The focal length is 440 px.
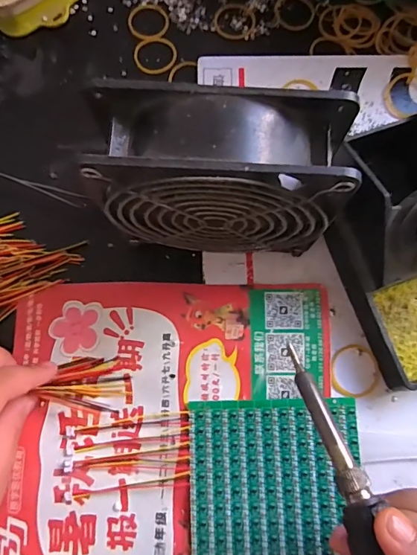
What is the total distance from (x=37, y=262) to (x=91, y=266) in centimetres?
3.4

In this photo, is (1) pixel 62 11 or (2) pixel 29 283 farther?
(1) pixel 62 11

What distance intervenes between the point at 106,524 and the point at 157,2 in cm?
35.7

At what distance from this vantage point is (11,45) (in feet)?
1.053

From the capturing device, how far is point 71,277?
0.287 m

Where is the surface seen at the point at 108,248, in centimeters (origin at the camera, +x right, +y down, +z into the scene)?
(-6.6, -1.9, 29.2)

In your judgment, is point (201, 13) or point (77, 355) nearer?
point (77, 355)

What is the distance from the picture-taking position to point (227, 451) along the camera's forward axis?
262mm

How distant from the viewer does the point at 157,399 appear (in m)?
0.270

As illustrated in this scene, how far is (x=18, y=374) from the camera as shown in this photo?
0.759ft

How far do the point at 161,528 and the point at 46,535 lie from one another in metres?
0.066

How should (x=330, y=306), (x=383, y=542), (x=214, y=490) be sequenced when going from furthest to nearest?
(x=330, y=306)
(x=214, y=490)
(x=383, y=542)

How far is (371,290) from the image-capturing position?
262 mm

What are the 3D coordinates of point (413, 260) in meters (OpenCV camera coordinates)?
(0.113, -0.009, 0.242)

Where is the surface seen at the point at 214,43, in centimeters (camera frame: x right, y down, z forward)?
(0.4, -17.1, 32.2)

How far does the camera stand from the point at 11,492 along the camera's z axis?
254 mm

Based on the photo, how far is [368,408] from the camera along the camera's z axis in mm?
273

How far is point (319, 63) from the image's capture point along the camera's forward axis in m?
0.316

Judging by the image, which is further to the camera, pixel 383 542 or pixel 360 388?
pixel 360 388

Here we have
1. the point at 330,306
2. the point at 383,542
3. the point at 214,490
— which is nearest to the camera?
the point at 383,542

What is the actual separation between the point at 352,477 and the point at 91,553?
16.8 cm

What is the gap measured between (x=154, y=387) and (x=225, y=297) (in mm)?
72

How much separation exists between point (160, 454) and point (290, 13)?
32.2 cm
